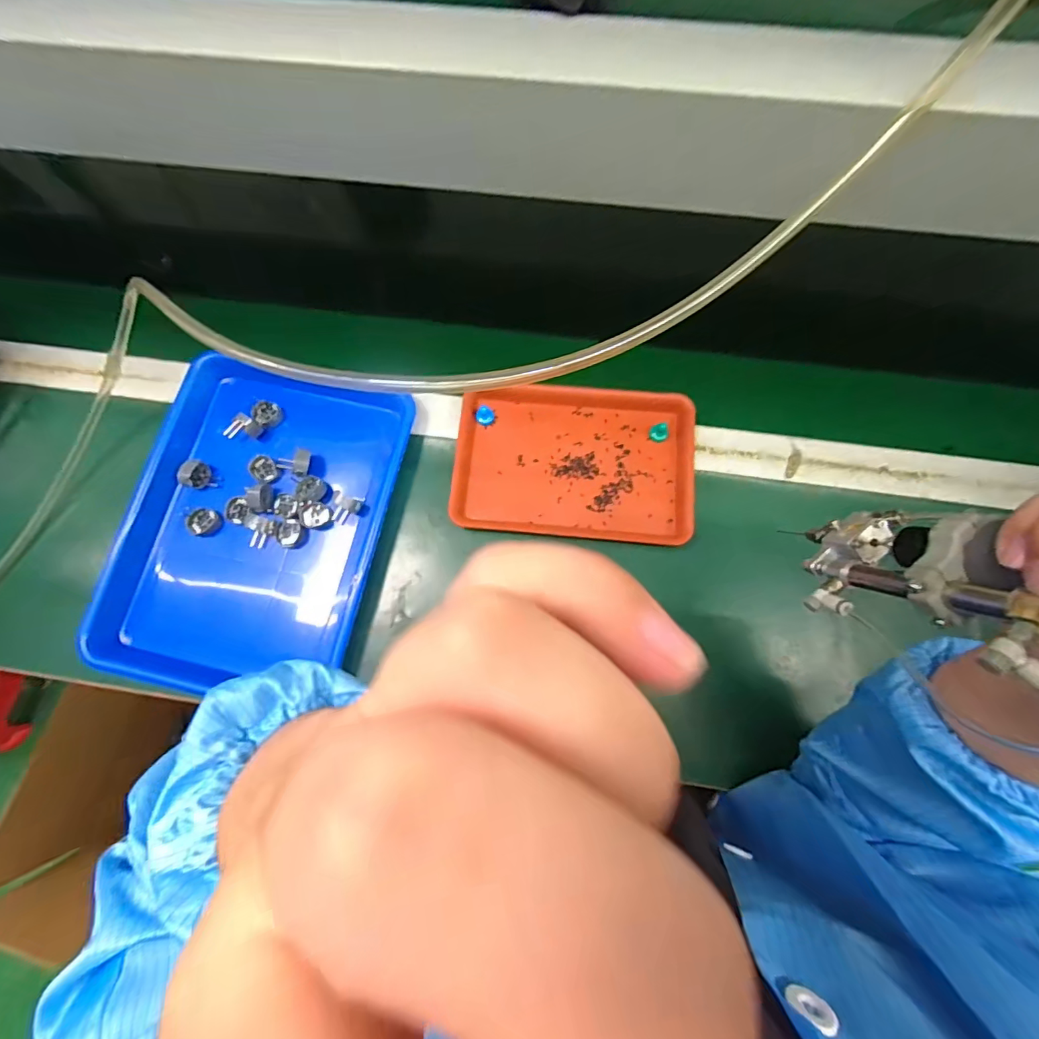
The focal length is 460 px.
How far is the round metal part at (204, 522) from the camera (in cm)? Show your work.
Edges: (185, 521), (223, 521)
Actual size ~ 3.9 cm
Apparent size = 223 - 185 = 38 px
Distance from the camera = focal length * actual size / apparent size = 460 * 3.9 / 38 = 47.2 cm
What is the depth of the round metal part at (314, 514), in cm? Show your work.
Edges: (298, 515), (330, 515)
Actual size ~ 3.2 cm
Apparent size = 330 - 298 = 32 px
Distance from the camera = focal length * actual size / apparent size = 460 * 3.2 / 32 = 46.0 cm
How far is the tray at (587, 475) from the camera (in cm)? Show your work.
Edges: (454, 453), (694, 472)
Actual size ~ 24.6 cm
Apparent size = sqrt((694 - 454)**2 + (472 - 453)**2) = 241 px
Distance from the camera = focal length * actual size / apparent size = 460 * 24.6 / 241 = 47.0 cm
